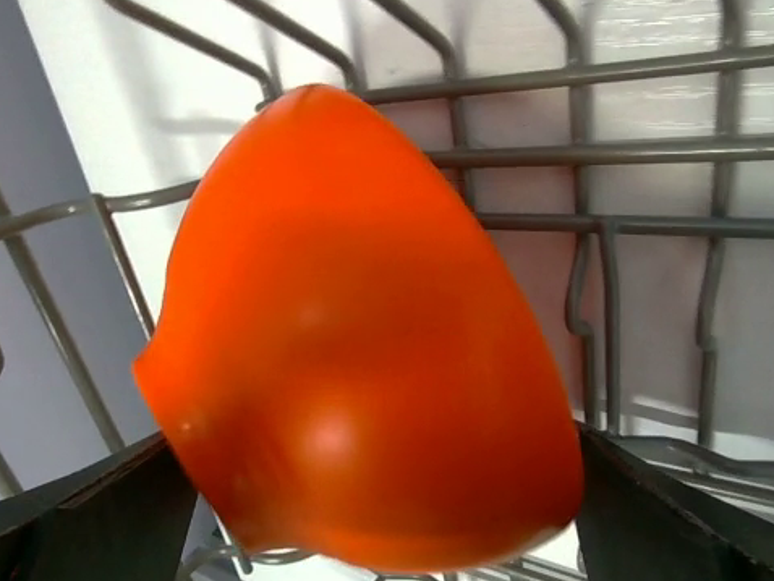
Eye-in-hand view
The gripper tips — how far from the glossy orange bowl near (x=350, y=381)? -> approximately 0.052 m
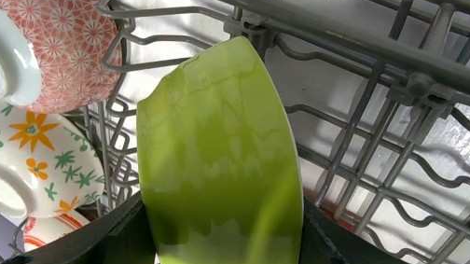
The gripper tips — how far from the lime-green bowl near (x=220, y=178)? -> approximately 0.039 m
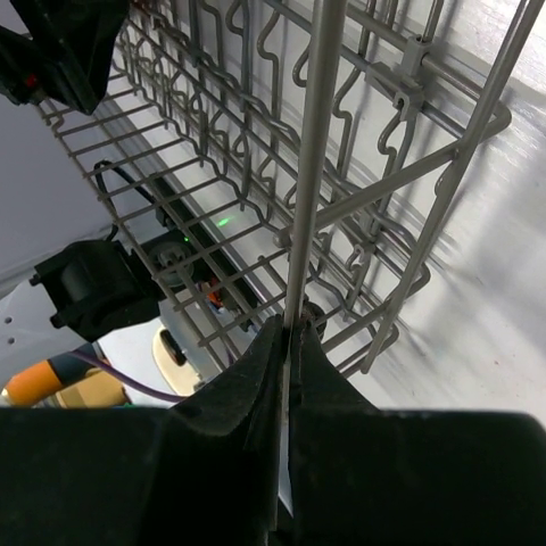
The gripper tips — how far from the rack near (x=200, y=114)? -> approximately 0.235 m
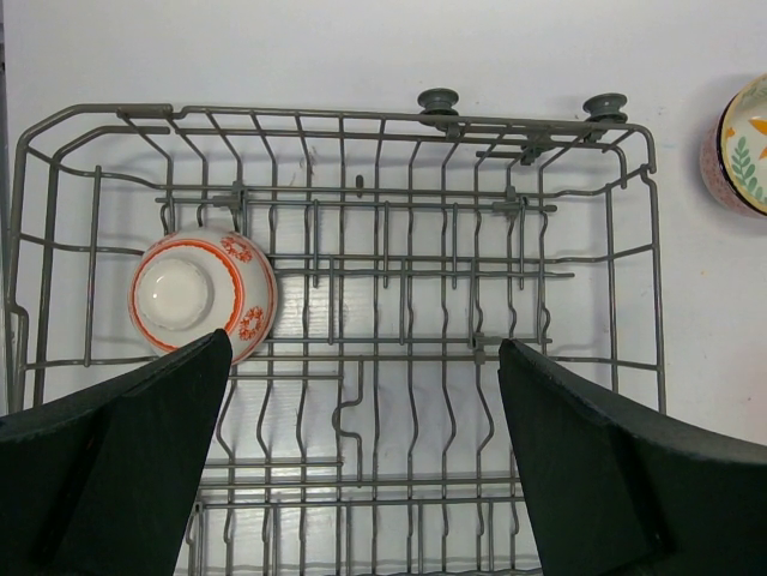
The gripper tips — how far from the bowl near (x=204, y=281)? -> approximately 0.205 m
